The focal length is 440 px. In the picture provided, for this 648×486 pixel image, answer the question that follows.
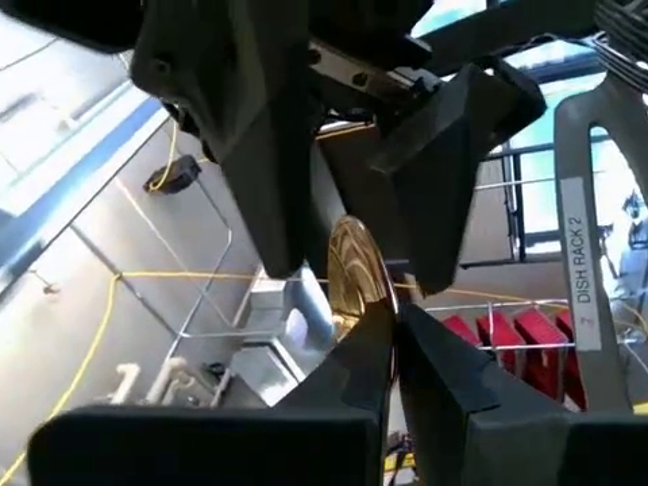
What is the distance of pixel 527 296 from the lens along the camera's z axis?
3535mm

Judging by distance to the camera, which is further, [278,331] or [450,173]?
[278,331]

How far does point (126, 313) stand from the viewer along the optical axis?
9.884 ft

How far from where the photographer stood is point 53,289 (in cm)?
253.8

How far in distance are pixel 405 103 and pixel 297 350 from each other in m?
3.899

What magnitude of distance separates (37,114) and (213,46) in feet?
9.151

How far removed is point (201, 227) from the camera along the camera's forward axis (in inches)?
140.68

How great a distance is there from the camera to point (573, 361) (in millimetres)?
3234

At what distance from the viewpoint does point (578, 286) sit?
0.763ft

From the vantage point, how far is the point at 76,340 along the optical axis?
8.830 feet

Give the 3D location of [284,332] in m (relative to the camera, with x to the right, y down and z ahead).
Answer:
(-0.329, 0.760, 3.730)

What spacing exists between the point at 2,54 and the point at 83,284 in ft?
4.133

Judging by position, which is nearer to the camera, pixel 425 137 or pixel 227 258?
pixel 425 137

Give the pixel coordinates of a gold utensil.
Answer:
[361,265]

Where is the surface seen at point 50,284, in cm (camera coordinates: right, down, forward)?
(-151.1, 22.9, 251.9)

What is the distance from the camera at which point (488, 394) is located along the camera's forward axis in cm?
6.0

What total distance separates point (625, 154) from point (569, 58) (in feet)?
9.702

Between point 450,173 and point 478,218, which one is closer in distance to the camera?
point 450,173
